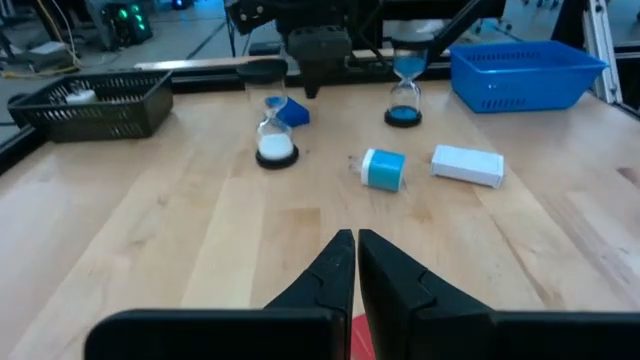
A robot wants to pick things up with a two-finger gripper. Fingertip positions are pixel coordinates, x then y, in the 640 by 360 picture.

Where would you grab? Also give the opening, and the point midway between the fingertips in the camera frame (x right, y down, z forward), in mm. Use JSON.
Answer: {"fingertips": [[341, 170], [427, 184]], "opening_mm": 79, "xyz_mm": [56, -6, 300]}

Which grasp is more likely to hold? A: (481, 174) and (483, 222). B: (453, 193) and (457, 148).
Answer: B

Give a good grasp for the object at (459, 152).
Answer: [[424, 164], [507, 180]]

